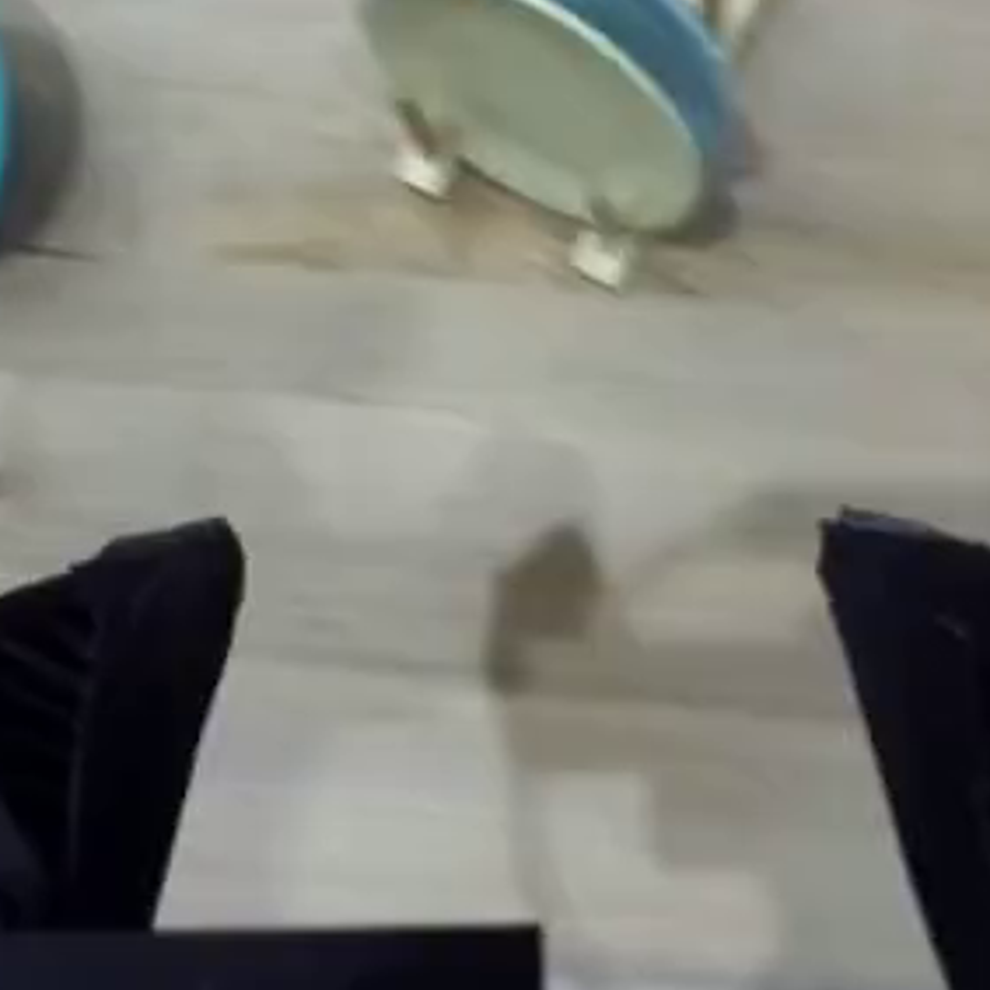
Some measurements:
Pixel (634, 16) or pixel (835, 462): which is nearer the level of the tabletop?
pixel (835, 462)
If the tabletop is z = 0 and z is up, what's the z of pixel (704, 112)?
86 millimetres
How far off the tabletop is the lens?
434 millimetres
